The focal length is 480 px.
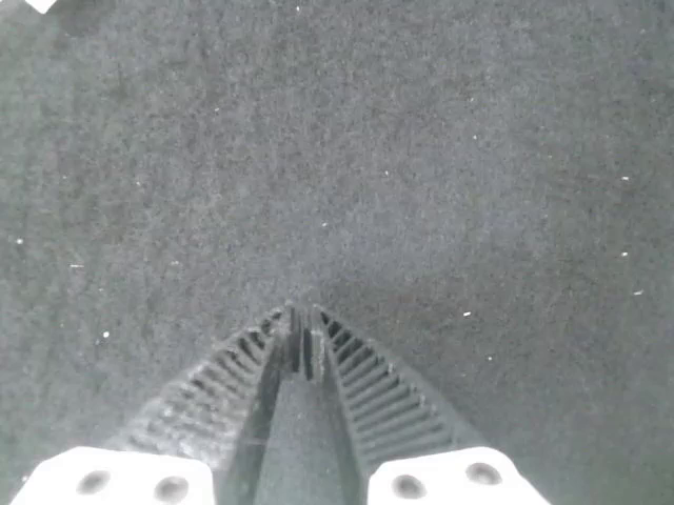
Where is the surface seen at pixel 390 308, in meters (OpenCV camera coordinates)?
(0.016, 0.017, 0.133)

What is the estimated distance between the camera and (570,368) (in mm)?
131

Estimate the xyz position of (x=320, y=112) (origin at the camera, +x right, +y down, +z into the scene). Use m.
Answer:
(-0.003, -0.039, 0.135)

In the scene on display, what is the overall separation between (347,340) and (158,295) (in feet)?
0.189

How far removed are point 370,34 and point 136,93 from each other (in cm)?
6.9

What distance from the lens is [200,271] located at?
0.443 ft

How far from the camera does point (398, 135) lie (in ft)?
0.441

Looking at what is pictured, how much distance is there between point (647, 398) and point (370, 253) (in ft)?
0.276

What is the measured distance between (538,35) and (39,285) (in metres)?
0.157

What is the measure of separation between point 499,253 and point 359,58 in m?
0.067

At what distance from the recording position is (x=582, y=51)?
13.4 cm

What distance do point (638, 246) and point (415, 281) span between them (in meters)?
0.061

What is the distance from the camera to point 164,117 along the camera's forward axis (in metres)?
0.137

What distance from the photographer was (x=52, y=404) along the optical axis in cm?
13.7

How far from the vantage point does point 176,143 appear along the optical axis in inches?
5.38

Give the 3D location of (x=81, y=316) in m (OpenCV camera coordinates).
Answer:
(-0.071, 0.019, 0.136)

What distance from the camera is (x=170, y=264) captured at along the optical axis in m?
0.136

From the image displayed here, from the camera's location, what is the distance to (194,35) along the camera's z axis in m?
0.137
